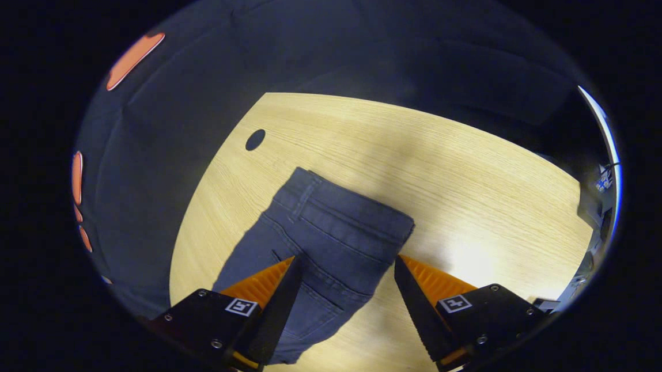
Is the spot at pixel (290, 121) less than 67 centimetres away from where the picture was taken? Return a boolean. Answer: True
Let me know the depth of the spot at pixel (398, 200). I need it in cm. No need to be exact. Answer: 19
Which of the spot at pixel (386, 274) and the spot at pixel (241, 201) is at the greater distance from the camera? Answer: spot at pixel (241, 201)
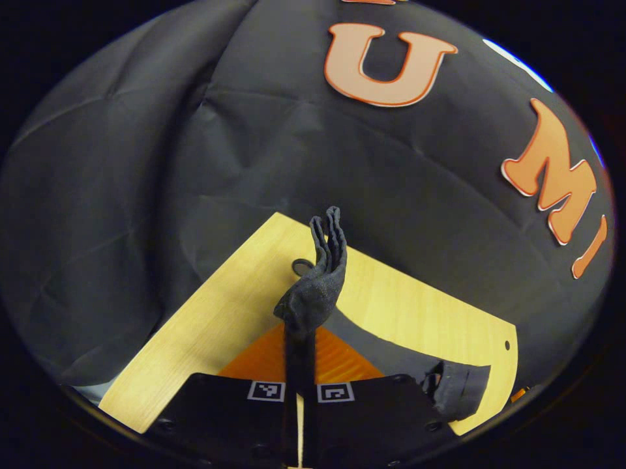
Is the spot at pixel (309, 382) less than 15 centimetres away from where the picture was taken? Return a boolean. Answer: True
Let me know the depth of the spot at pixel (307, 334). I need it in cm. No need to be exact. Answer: 11
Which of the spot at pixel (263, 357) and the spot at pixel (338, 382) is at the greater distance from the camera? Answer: spot at pixel (263, 357)
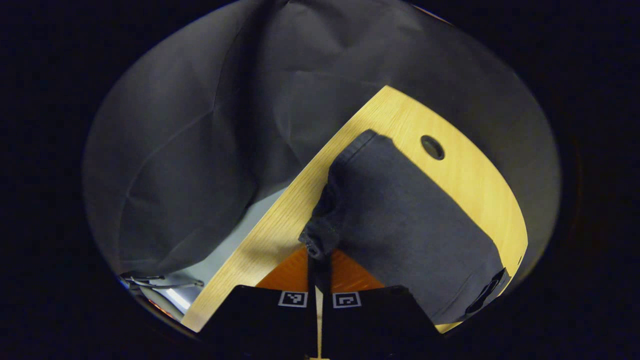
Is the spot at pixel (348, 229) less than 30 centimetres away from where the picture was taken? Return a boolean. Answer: True
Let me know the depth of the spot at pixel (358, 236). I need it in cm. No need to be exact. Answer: 13
